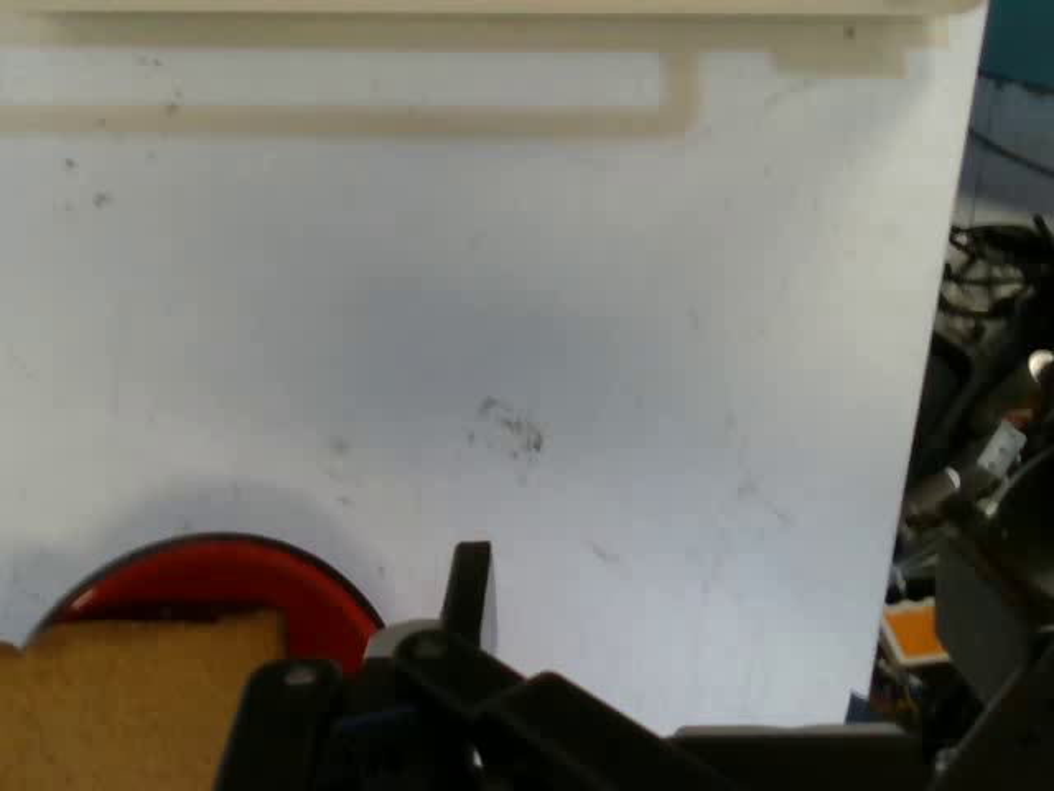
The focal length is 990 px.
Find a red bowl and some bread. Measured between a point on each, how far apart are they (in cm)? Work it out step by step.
Red bowl: pixel (223, 577), depth ≈ 40.4 cm
Bread: pixel (132, 701), depth ≈ 37.6 cm
Difference in the image plane ≈ 4.8 cm
Depth difference = 40.4 − 37.6 = 2.8 cm
Total distance = √(difference in the image plane² + depth difference²) = √(4.8² + 2.8²) = 5.6 cm
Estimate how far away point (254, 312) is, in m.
0.459
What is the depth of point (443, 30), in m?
0.495
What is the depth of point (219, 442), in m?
0.441
